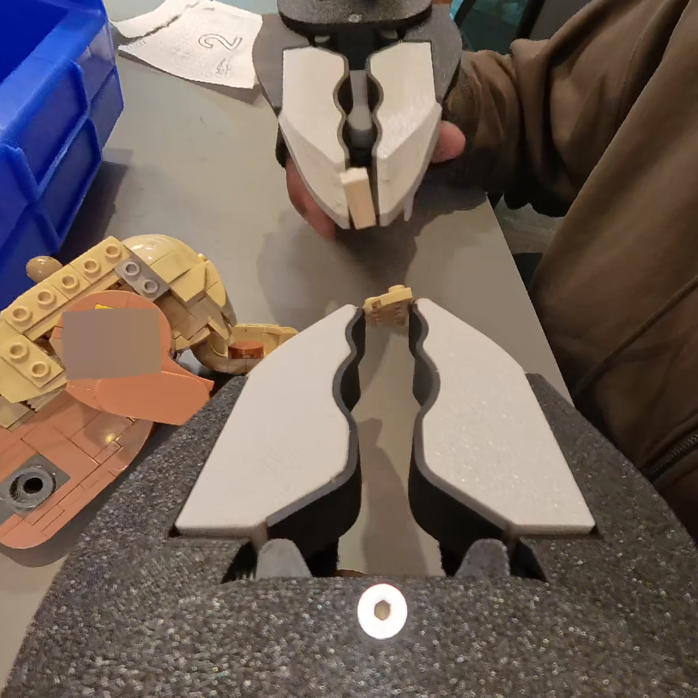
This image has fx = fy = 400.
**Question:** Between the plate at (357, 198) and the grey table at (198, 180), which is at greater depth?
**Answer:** My answer is the grey table.

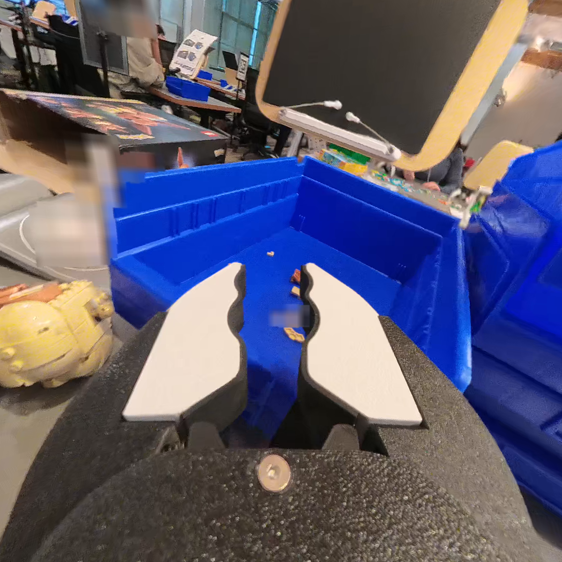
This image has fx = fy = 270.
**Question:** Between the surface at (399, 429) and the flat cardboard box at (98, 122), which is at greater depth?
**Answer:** My answer is the flat cardboard box at (98, 122).

